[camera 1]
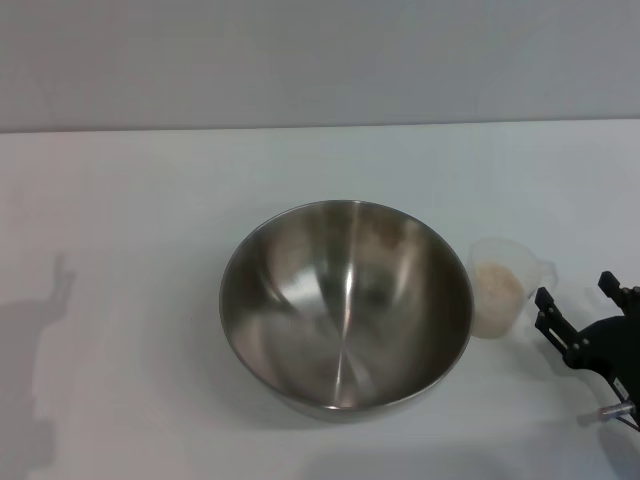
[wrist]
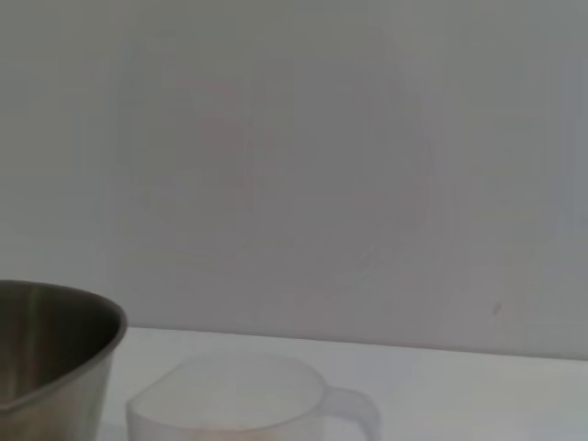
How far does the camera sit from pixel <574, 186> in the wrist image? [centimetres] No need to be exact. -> 44
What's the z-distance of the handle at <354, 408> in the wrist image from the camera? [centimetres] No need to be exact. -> 40
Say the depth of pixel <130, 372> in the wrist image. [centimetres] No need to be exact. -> 44
